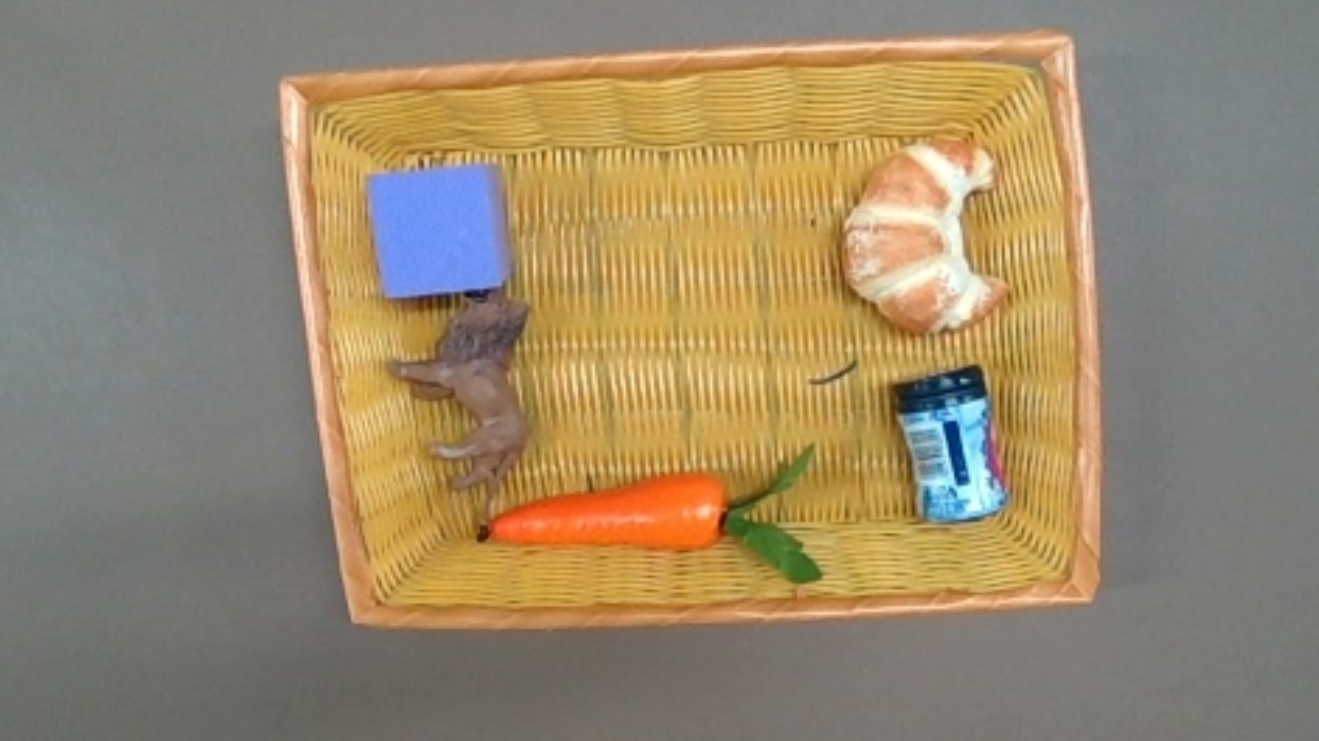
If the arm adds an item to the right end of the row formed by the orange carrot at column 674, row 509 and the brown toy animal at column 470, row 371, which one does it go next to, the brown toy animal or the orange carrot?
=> The orange carrot.
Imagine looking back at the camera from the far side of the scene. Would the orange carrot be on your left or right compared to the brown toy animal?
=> Left.
